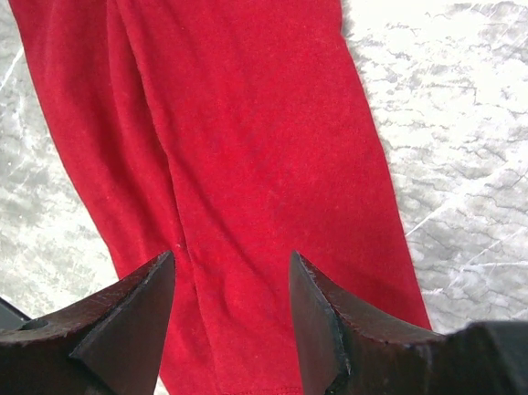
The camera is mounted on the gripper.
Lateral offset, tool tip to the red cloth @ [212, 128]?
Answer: I need to move sideways to line up with the red cloth @ [212, 128], and the move is 1.5 cm left.
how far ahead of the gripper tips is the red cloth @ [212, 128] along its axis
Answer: The forward offset of the red cloth @ [212, 128] from the gripper's fingertips along the gripper's pointing direction is 10.9 cm.
